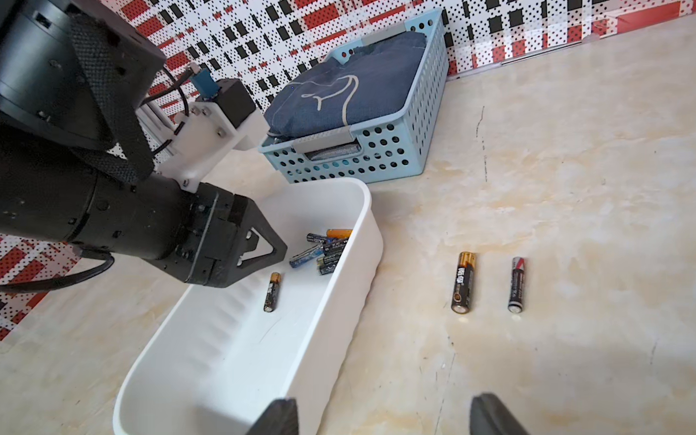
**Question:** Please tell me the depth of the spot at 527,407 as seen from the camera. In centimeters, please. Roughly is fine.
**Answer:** 19 cm.

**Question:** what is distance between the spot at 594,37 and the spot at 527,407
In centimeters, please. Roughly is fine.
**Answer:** 52 cm.

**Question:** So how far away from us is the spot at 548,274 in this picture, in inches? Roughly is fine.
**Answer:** 9 in.

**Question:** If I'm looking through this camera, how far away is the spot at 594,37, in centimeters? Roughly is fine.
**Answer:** 47 cm.

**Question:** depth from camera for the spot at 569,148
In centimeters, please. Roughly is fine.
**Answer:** 32 cm.

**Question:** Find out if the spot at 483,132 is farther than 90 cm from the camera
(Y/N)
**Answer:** N.

